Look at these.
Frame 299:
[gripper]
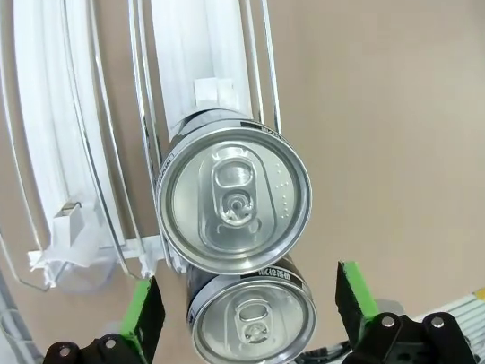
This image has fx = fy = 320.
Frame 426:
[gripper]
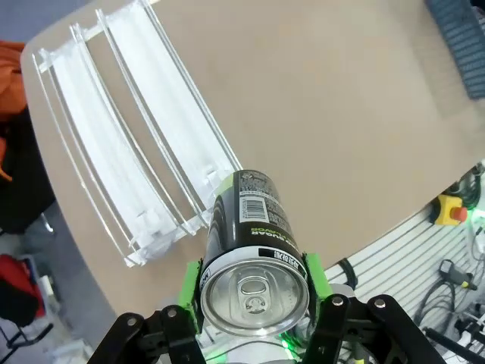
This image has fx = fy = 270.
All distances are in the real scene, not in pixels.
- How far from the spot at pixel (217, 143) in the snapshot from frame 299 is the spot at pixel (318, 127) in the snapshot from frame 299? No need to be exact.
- roughly 17 cm
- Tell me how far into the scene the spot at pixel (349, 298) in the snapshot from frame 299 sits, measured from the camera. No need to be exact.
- roughly 12 cm
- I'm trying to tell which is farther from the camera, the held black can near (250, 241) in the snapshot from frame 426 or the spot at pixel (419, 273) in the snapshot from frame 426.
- the spot at pixel (419, 273) in the snapshot from frame 426
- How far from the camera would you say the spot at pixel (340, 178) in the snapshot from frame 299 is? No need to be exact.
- roughly 28 cm
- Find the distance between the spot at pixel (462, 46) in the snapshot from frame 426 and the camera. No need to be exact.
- roughly 39 cm
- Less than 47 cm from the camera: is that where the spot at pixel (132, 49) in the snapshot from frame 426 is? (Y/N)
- Y
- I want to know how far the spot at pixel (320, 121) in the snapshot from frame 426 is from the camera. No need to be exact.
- roughly 42 cm
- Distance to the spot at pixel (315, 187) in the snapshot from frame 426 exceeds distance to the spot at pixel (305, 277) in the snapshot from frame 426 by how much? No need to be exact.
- roughly 31 cm
